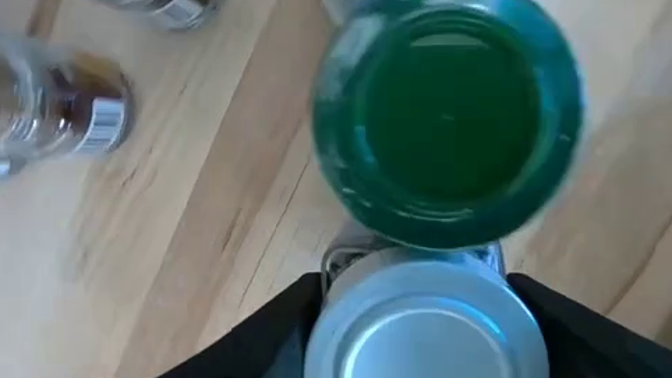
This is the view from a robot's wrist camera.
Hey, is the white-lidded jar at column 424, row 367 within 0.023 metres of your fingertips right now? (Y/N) N
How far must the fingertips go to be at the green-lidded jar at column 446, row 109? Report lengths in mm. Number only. 49
